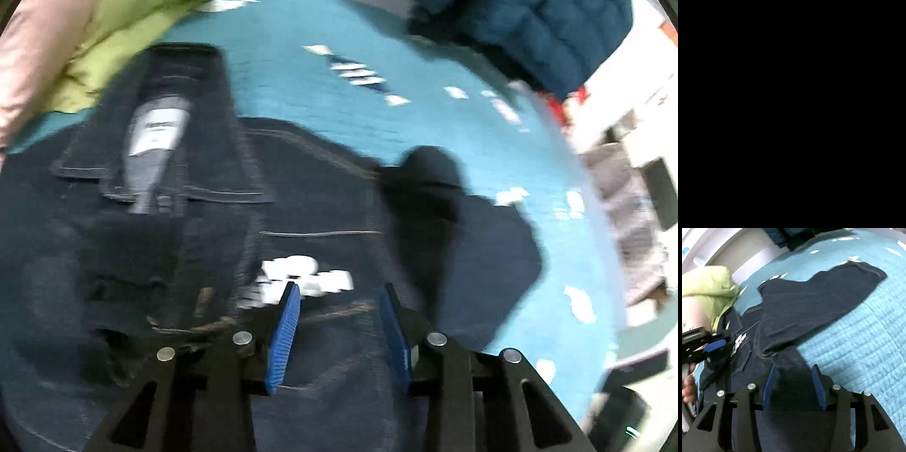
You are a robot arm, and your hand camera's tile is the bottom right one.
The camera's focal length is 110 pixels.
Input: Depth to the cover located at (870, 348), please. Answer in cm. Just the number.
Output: 12.1
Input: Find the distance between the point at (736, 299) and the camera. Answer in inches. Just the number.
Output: 22.4
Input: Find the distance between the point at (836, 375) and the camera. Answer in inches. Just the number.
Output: 5.1
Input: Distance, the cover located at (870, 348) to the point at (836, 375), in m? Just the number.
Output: 0.062
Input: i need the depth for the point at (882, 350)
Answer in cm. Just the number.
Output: 10.9
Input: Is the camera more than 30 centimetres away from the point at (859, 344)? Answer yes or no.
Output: no
